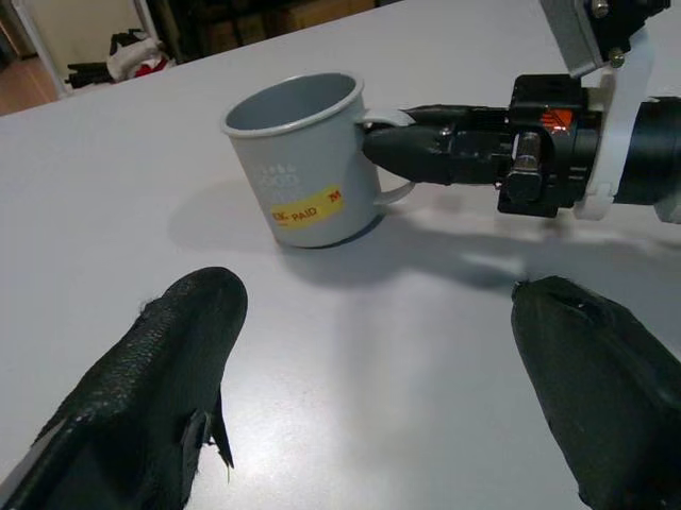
How far away from the viewer does the spot at (169, 289) sit?
(A) 152mm (B) 85mm
Answer: B
please estimate depth for the spot at (571, 96)
(A) 96mm (B) 202mm (C) 46mm
Answer: B
what is distance between the spot at (660, 346) and the spot at (615, 21)
(A) 263mm (B) 156mm (C) 445mm (D) 753mm
Answer: B
